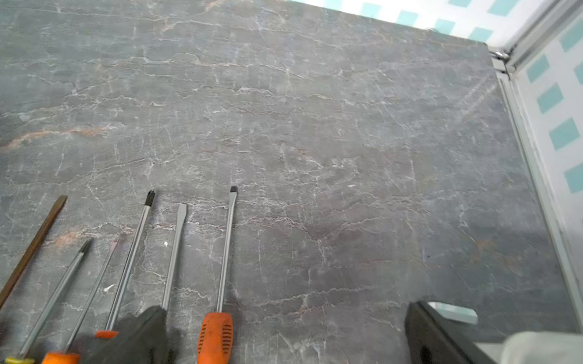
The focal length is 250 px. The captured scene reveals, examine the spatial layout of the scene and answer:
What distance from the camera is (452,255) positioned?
0.231m

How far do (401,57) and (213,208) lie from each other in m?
0.325

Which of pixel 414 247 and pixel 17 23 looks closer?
pixel 414 247

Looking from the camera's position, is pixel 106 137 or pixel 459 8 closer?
pixel 106 137

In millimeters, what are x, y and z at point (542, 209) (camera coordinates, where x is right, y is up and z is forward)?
(270, -28, 273)

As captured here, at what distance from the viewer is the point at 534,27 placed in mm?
378

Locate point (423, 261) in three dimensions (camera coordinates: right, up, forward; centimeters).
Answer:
(11.8, -6.6, 22.4)

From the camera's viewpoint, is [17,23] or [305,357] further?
[17,23]

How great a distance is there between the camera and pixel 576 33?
13.70 inches

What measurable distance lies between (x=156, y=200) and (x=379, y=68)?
314 millimetres

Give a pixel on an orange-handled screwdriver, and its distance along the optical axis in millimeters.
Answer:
(212, 351), 156 millimeters

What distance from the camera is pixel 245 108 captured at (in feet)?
0.925

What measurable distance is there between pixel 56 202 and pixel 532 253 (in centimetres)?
43.8

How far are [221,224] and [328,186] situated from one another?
10.8 cm

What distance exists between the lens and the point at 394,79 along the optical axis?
33.5cm

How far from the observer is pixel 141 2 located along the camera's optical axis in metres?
0.345

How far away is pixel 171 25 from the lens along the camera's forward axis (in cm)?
33.1

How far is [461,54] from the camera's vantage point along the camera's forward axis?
38.0 centimetres
